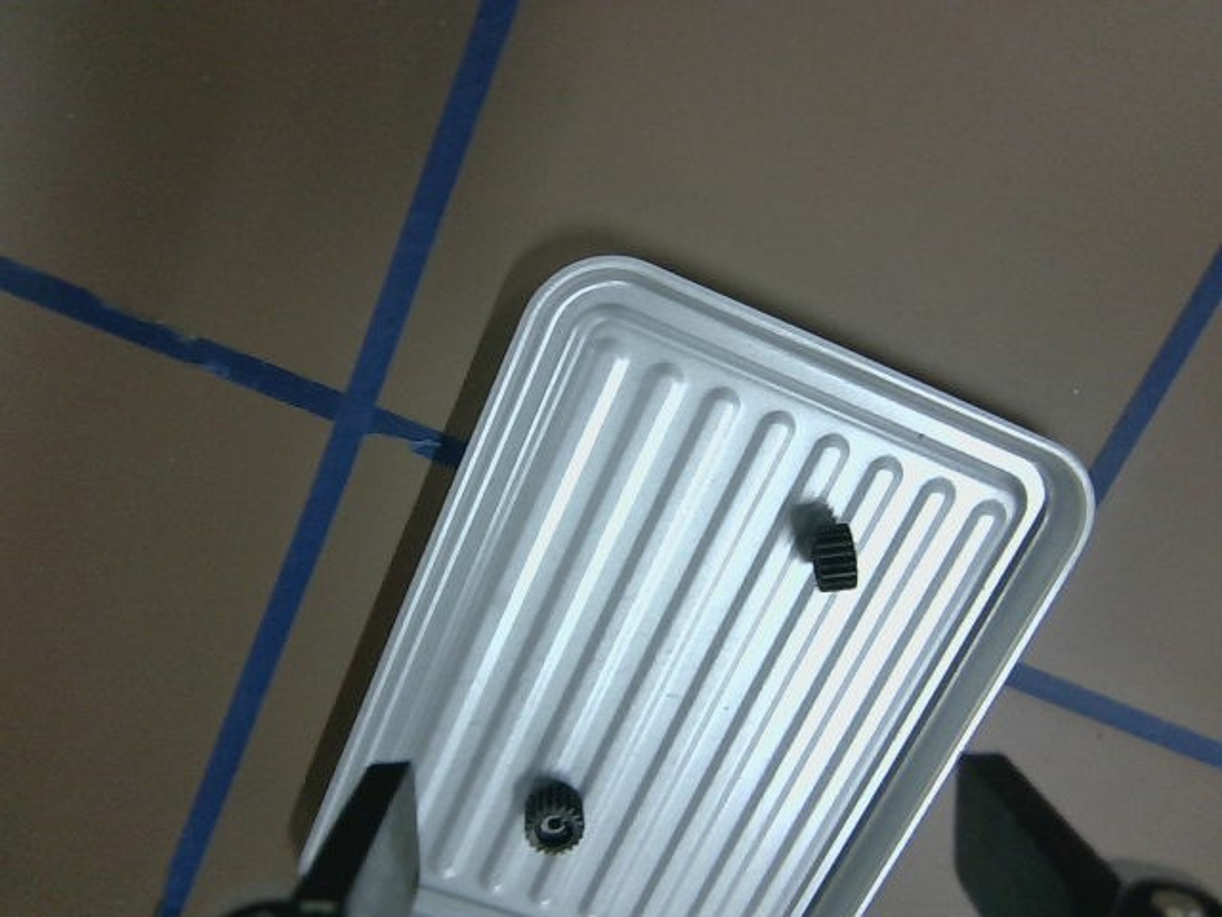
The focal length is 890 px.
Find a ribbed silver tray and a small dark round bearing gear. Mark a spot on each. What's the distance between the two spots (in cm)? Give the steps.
Ribbed silver tray: pixel (617, 629), depth ~ 30.7 cm
Small dark round bearing gear: pixel (554, 807), depth ~ 31.2 cm
Gap across the image ~ 6.7 cm
Depth gap = 31.2 - 30.7 = 0.5 cm
Distance = sqrt(gap across the image**2 + depth gap**2) = sqrt(6.7**2 + 0.5**2) = 6.7 cm
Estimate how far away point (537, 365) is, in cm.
27.4
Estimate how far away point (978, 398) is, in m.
0.293
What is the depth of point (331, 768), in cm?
31.6
